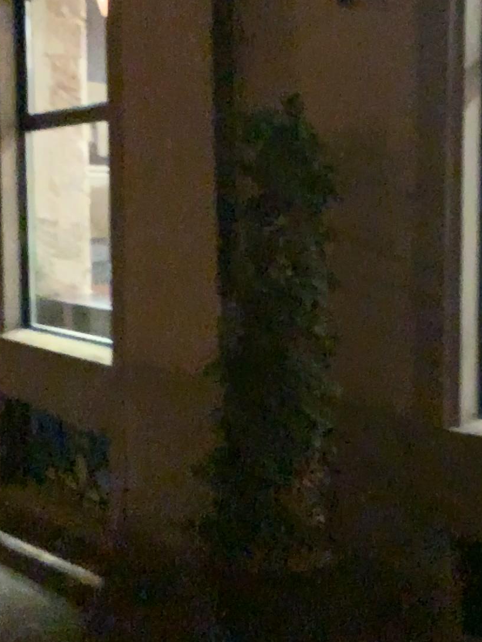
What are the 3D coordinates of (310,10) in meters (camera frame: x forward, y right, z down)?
(3.78, 0.28, -1.27)

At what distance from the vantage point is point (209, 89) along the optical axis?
13.7ft

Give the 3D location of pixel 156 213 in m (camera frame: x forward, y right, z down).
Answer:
(4.60, -0.41, -0.53)

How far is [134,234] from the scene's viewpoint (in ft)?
15.6

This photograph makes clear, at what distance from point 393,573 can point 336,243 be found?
128 centimetres

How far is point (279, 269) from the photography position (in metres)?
3.45

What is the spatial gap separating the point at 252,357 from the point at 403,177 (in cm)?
89

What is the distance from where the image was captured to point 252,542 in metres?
3.43

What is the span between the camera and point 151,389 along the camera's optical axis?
4733mm

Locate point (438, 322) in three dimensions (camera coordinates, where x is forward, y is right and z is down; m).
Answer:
(3.51, 0.74, 0.01)

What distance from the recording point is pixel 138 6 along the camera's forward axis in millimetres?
4592

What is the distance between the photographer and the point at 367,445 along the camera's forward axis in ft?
12.2

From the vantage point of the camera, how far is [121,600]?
14.1 ft

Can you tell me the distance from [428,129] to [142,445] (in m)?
2.24

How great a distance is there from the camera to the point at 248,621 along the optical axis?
3490 mm

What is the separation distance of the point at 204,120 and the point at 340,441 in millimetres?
1612
